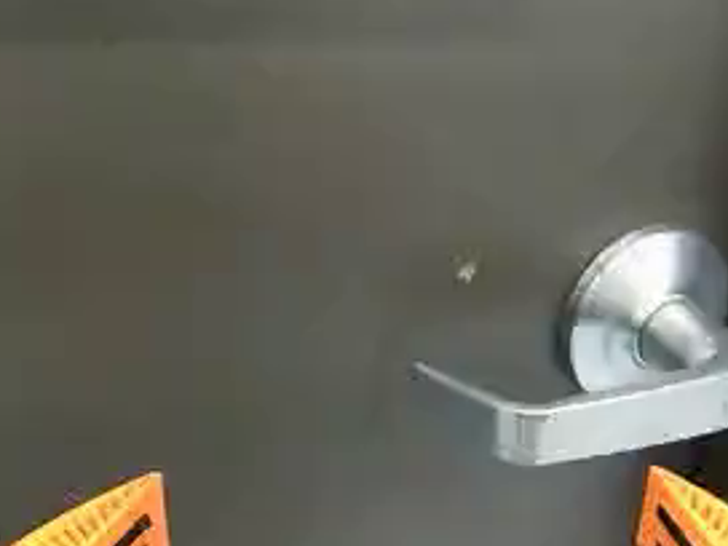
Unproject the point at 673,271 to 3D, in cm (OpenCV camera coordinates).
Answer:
(13.4, 0.0, 27.4)

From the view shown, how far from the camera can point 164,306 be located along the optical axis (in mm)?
224

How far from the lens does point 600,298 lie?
272 mm

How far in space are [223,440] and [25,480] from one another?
7.1 cm

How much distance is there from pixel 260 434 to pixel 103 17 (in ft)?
0.50

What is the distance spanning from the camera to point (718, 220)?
11.28 inches

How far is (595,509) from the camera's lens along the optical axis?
1.083ft

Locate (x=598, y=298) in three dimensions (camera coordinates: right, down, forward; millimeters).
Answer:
(100, 12, 272)

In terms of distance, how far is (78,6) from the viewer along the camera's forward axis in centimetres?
18.8

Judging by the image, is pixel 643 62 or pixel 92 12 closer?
pixel 92 12

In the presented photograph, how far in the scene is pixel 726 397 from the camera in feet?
0.74

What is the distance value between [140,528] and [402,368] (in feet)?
0.41

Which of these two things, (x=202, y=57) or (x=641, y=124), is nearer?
(x=202, y=57)

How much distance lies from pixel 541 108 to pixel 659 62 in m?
0.05

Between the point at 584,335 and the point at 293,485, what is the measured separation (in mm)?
143

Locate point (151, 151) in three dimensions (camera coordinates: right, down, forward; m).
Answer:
(-0.067, -0.037, 0.206)

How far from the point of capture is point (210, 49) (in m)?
0.20

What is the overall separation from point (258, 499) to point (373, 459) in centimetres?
5.2

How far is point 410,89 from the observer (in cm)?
22.5

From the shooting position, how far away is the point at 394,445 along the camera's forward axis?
0.27 meters

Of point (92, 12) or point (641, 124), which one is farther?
point (641, 124)
